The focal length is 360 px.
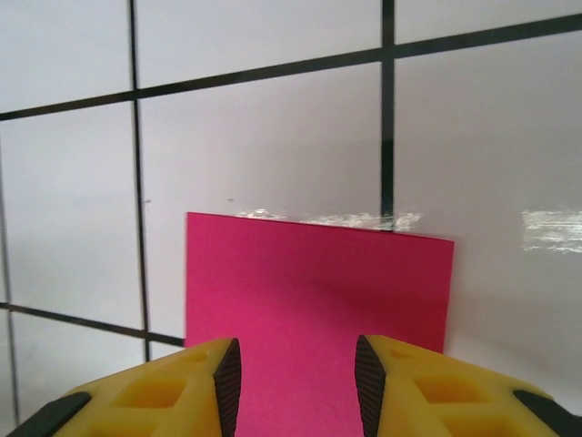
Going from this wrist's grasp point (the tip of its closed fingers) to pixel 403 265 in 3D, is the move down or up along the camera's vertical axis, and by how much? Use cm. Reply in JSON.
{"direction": "up", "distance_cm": 2.2}

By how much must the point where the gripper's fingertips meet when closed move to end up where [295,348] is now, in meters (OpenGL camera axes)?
(-0.001, -0.009, -0.031)

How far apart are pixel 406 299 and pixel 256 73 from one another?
0.088 m

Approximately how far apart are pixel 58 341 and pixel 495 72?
0.214 meters

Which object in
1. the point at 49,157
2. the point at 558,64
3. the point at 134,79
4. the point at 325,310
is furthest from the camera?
the point at 49,157

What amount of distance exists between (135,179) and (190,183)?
0.092ft

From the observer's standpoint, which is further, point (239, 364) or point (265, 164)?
point (265, 164)

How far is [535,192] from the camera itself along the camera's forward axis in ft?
0.301

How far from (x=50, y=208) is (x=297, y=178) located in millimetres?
130

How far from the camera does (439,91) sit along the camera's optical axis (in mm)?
99

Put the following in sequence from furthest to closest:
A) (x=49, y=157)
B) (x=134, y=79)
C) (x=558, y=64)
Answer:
1. (x=49, y=157)
2. (x=134, y=79)
3. (x=558, y=64)

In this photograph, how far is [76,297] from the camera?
0.555 feet

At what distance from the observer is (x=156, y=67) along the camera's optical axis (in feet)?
0.454

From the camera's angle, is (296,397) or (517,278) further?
(296,397)

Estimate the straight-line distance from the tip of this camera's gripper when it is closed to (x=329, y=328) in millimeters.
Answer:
27

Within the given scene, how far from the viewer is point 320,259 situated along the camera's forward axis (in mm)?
117

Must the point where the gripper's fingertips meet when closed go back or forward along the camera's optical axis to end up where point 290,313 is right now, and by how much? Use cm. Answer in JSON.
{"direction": "forward", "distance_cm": 3.0}

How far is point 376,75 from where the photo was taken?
0.346 feet

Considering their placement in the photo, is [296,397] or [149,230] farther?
[149,230]

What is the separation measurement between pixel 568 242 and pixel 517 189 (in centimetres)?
1.8

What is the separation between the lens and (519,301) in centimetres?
9.5

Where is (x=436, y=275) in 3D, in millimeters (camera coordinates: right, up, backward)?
(42, -15, -103)

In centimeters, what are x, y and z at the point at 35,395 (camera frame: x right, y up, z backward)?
(-13.6, -9.2, -19.0)

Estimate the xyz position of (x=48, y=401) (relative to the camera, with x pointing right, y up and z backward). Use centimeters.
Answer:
(-12.6, -9.3, -18.5)

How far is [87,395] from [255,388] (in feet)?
0.256

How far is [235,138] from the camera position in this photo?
0.127m

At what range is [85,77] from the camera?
0.154m
